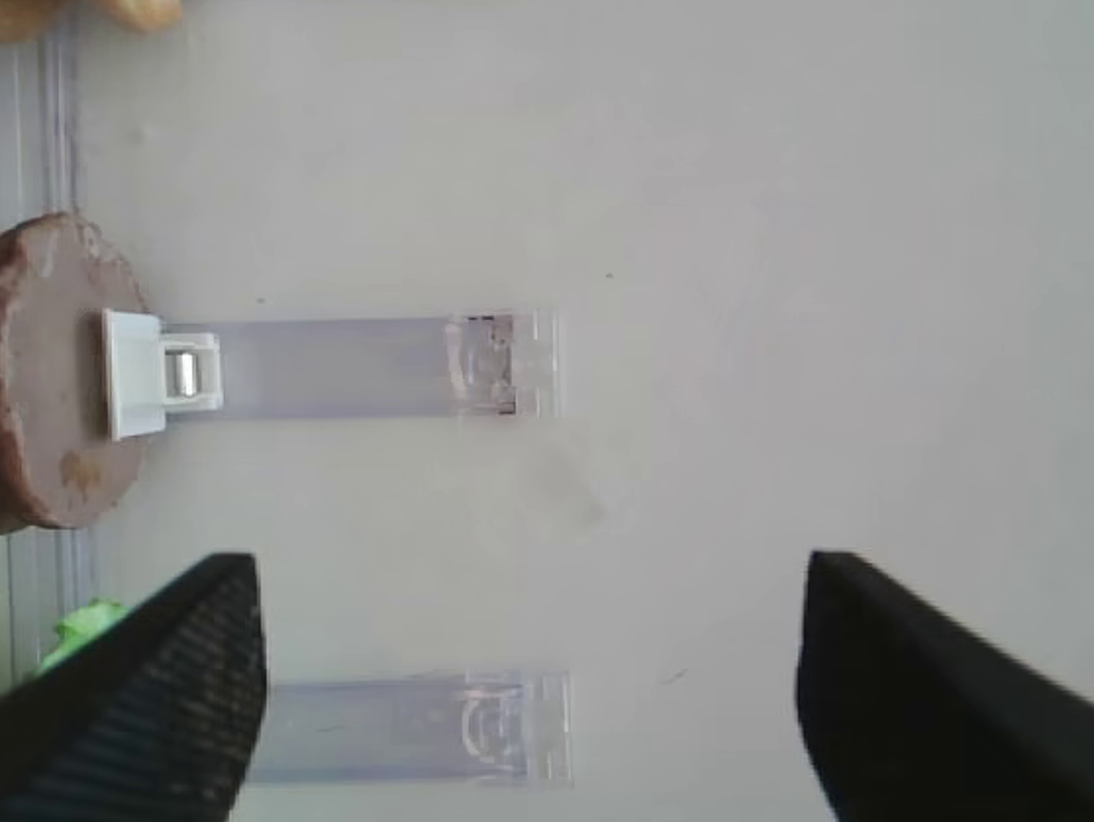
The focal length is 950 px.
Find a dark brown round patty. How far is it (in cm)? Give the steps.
Pixel: (24, 307)
Edge pixels: (48, 216), (48, 524)
Apparent size = 524 - 216 = 308 px
Physical size: about 8.3 cm
Depth = focal length * physical size / apparent size = 950 * 8.3 / 308 = 25.6 cm
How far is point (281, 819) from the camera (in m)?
0.334
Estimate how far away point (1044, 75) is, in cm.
31.9
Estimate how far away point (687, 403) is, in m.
0.325
